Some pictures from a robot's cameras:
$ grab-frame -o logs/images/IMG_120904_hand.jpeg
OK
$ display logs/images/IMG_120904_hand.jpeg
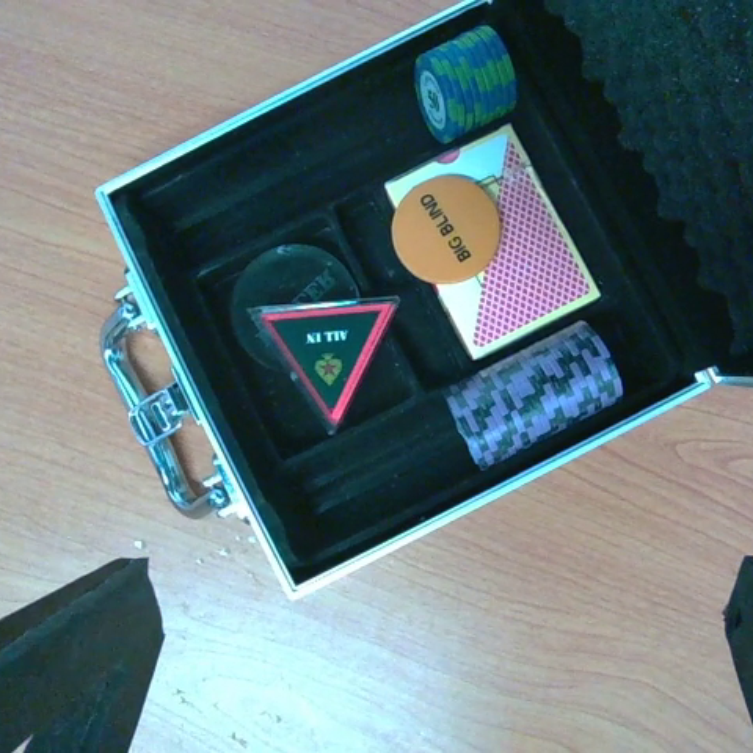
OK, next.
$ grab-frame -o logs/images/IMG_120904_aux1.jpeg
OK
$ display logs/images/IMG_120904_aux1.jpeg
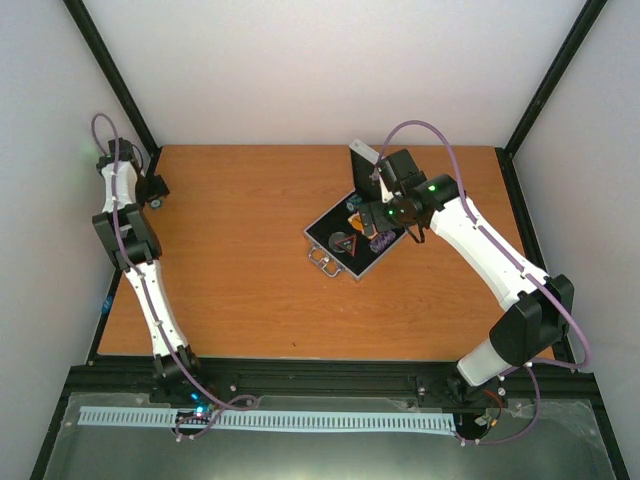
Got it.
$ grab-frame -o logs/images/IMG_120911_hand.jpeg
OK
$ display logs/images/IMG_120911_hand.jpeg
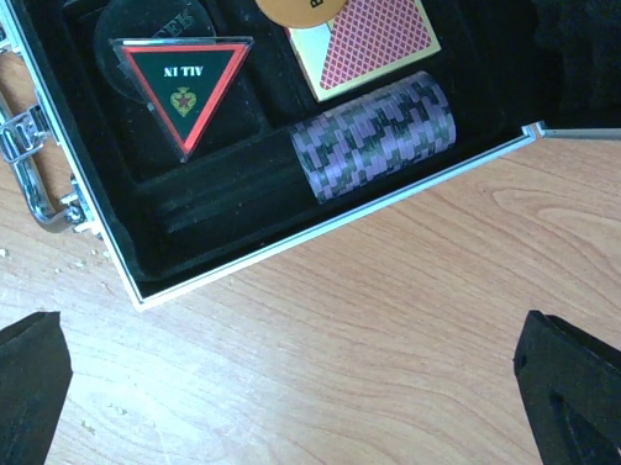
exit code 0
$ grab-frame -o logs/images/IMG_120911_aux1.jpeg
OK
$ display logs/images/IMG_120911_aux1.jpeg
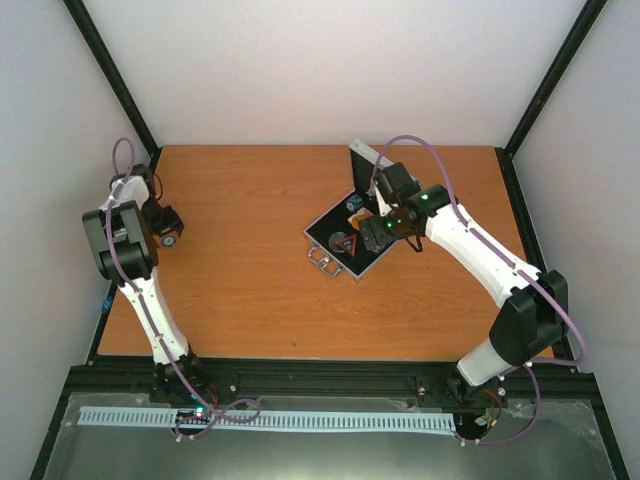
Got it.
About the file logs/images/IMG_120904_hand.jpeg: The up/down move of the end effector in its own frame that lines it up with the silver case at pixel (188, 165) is 0.037 m up.
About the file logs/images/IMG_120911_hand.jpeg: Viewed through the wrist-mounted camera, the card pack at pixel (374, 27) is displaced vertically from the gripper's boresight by 0.032 m up.
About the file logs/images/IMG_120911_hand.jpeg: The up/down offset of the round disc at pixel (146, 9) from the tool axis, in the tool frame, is 0.039 m up.
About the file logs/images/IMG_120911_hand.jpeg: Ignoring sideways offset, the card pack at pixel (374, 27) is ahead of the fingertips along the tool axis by 0.167 m.
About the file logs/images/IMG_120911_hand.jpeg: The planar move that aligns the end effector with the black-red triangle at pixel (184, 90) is 0.055 m to the left and 0.003 m up.
